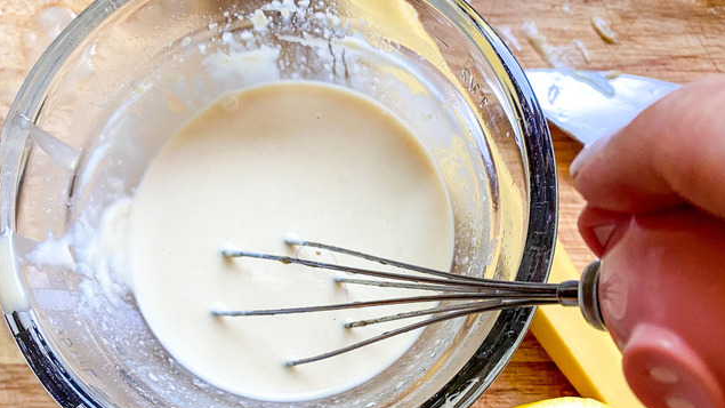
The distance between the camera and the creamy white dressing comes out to 25 centimetres.
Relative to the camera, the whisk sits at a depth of 21 centimetres.
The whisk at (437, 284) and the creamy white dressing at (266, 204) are 6 centimetres apart.
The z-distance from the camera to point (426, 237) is 25 centimetres.
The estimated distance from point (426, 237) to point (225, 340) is 6 centimetres.
